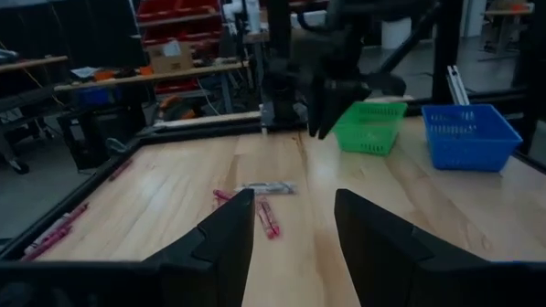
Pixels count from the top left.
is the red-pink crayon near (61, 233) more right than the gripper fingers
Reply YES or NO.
NO
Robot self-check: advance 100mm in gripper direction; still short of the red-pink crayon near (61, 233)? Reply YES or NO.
YES
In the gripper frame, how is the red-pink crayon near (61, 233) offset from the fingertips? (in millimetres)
left 312mm; down 195mm; forward 255mm
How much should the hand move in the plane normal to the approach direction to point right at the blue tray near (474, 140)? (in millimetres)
right 277mm; down 72mm
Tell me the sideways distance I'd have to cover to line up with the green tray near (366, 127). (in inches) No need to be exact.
right 6in
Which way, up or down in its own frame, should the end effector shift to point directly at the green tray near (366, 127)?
down
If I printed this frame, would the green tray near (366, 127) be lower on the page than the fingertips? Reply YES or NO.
NO
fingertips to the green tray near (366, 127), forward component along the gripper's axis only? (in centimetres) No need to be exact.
41cm
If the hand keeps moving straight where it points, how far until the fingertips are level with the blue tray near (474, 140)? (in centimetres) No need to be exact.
31cm
